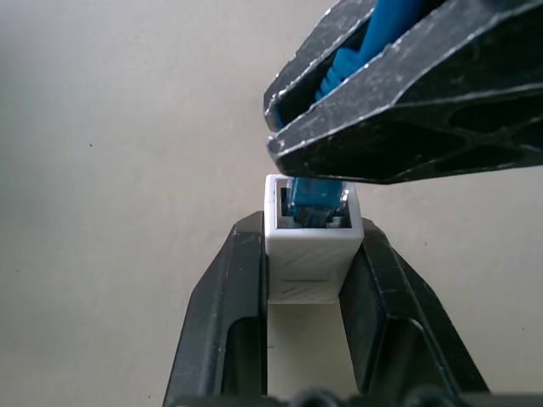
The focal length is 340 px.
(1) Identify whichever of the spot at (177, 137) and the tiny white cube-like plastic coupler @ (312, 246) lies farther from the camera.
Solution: The spot at (177, 137).
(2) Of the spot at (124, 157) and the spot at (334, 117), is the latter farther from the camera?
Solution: No.
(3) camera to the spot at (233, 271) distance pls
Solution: 6.7 cm.
